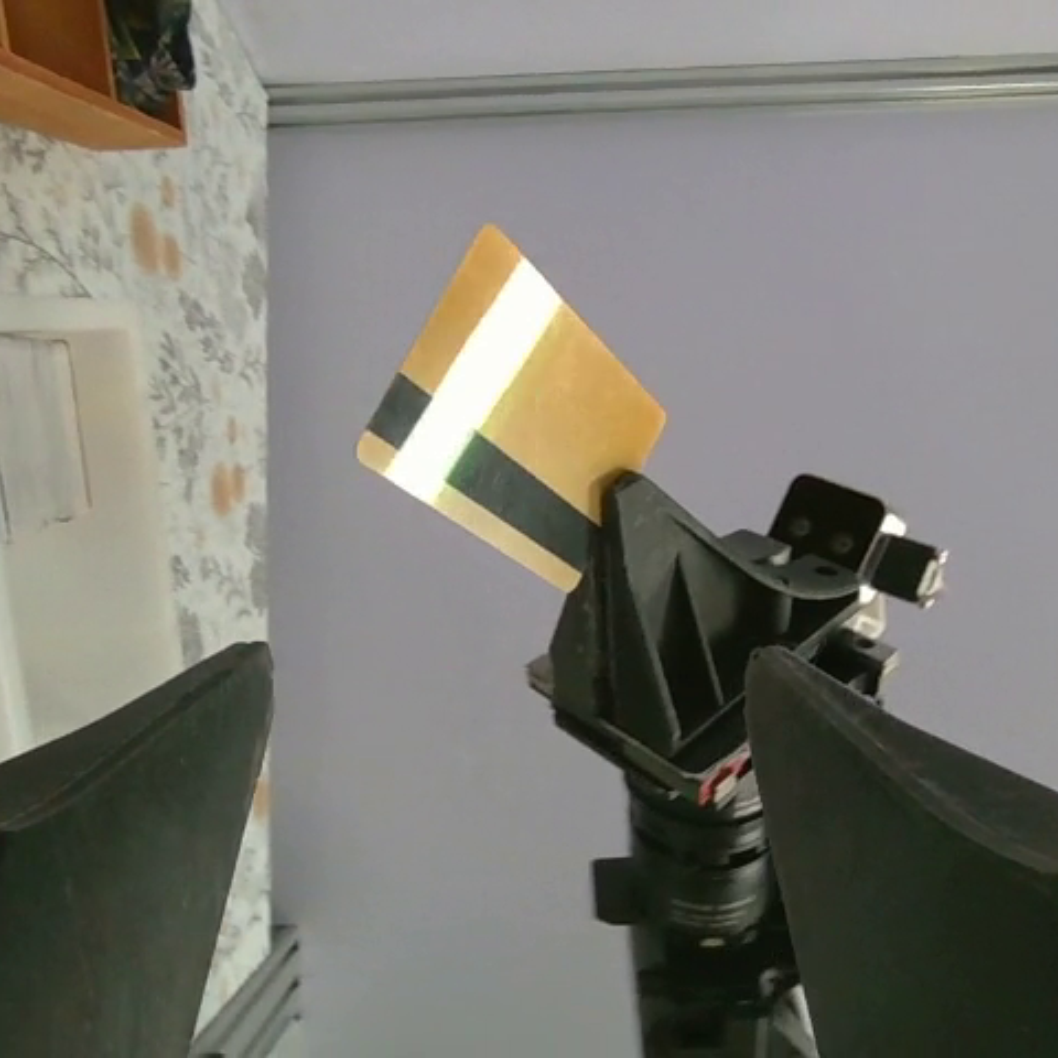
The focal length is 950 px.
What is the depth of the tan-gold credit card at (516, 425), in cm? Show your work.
True size ~ 5.4 cm
Edge pixels: (457, 521), (583, 319)
Apparent size = sqrt((583 - 457)**2 + (521 - 319)**2) = 238 px
Depth = focal length * true size / apparent size = 950 * 5.4 / 238 = 21.6 cm
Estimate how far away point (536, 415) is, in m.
0.215
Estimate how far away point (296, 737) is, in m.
0.804
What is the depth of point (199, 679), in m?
0.121
